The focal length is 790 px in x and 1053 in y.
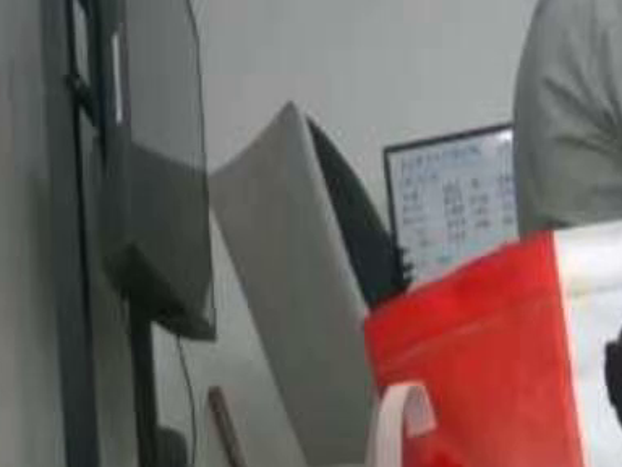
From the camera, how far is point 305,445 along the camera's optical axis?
90.41 inches

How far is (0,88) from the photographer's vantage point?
111.2 centimetres

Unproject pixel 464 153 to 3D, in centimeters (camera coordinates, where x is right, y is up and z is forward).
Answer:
(52.7, 20.0, 285.5)

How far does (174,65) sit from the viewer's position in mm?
1407

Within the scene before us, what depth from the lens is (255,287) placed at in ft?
6.973

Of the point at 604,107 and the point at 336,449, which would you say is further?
the point at 336,449

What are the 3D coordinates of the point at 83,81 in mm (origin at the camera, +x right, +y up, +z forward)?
(-345, 172, 1186)

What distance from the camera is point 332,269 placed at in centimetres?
187.4

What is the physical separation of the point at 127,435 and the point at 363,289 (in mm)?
708

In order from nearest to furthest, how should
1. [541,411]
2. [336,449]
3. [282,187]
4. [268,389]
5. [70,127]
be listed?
[541,411] → [70,127] → [282,187] → [336,449] → [268,389]

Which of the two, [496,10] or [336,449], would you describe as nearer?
[336,449]

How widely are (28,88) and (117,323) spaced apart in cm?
38.4

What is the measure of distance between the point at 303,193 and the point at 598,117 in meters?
0.779

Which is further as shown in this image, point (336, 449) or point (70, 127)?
point (336, 449)

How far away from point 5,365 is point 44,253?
235 mm

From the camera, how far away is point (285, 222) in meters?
1.942

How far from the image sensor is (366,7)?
3.331 m

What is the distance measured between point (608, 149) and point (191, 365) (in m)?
2.167

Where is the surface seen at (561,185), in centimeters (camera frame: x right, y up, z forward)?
(37.3, 4.9, 124.5)

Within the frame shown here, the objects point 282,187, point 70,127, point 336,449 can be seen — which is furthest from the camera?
point 336,449

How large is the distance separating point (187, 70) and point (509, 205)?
1576 mm

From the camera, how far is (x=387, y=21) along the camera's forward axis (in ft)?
10.893

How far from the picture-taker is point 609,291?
420 mm
